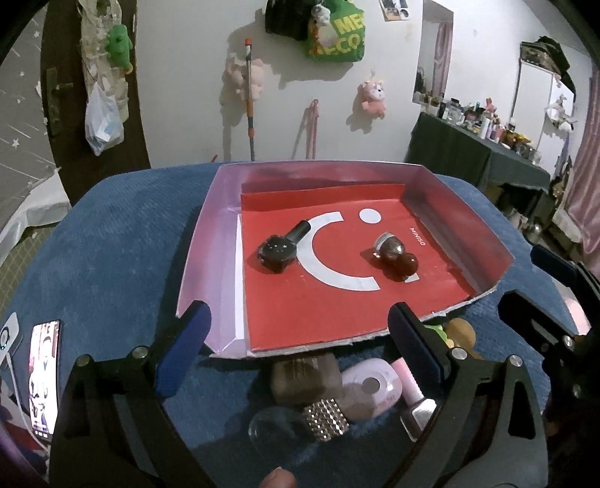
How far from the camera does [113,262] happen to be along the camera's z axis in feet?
0.770

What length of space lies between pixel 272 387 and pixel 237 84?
1299mm

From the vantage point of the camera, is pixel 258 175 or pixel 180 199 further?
pixel 180 199

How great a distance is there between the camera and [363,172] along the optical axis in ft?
1.068

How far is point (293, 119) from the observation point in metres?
1.262

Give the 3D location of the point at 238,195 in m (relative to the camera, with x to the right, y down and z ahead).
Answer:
(-0.084, -0.063, 0.314)

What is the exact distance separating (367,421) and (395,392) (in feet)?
0.111

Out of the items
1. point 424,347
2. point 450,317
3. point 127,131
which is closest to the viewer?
point 424,347

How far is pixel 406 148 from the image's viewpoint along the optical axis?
1.496 meters

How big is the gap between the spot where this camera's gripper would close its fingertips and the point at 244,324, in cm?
8.9

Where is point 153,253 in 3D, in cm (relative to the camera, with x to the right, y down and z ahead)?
(-18.3, 1.7, 25.3)

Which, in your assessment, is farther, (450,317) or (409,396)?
(450,317)

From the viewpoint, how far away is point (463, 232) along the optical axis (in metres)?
0.257

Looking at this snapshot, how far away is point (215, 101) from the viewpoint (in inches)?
43.46

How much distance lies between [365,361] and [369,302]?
0.233 ft

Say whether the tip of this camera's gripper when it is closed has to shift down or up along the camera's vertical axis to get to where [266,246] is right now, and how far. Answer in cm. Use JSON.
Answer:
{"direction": "up", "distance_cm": 2.8}

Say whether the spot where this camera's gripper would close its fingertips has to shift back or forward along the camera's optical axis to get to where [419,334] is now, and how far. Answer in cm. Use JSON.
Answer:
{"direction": "back", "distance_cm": 5.1}

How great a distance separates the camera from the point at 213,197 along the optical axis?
244mm

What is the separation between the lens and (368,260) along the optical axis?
26.2cm

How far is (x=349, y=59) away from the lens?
958 millimetres

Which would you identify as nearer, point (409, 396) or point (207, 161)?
point (409, 396)

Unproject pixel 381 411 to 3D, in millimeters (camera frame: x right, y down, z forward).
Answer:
(60, 123, 125)

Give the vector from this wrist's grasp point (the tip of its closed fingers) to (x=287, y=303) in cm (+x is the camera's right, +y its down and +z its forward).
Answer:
(-0.9, 2.6, 8.3)

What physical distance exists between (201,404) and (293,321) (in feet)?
0.359

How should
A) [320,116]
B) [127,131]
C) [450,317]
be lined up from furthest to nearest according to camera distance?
[320,116] → [127,131] → [450,317]

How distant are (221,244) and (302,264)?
98 mm

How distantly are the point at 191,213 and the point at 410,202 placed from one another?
1.149 ft
